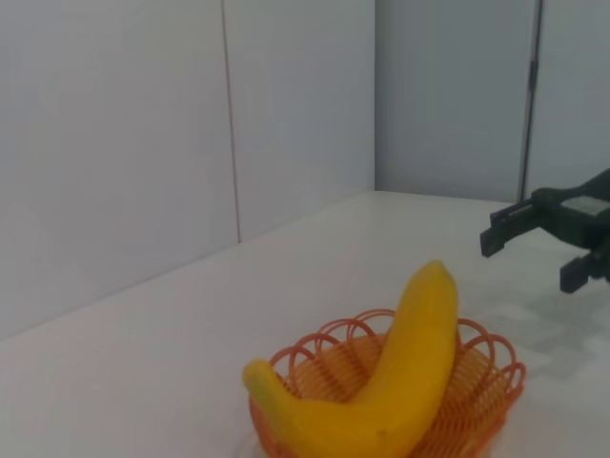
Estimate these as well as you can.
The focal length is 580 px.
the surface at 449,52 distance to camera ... 888 millimeters.
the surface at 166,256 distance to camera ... 629 millimeters.
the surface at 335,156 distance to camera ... 889 millimeters.
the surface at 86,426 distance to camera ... 369 millimeters.
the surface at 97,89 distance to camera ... 526 millimeters.
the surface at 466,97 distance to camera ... 892 millimeters.
